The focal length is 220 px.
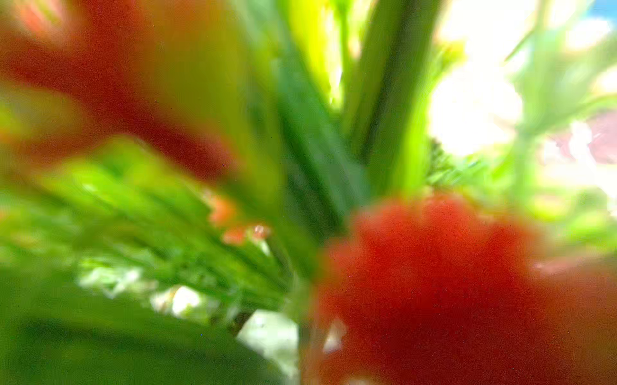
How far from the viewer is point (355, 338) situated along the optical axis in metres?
0.07

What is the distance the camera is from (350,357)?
0.07m

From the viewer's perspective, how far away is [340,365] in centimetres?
7.1

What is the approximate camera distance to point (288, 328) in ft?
0.48

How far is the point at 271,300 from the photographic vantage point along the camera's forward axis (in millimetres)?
163
